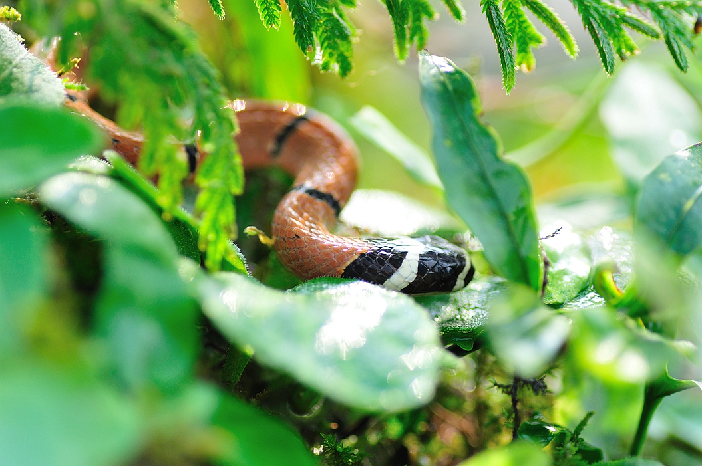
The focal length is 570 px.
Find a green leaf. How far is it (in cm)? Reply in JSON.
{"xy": [333, 338], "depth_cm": 9.2}
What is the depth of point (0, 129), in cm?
9.0
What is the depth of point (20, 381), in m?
0.08
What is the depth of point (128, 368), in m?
0.08
